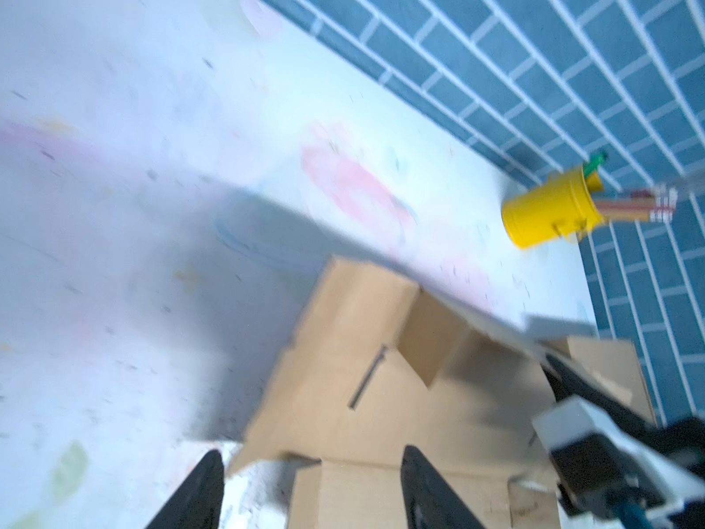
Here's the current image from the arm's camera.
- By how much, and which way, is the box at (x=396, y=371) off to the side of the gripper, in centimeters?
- 6.9 centimeters right.
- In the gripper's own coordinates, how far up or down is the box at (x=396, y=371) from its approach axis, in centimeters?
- 6.8 centimeters down.
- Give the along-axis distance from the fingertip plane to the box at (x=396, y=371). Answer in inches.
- 4.5 inches.
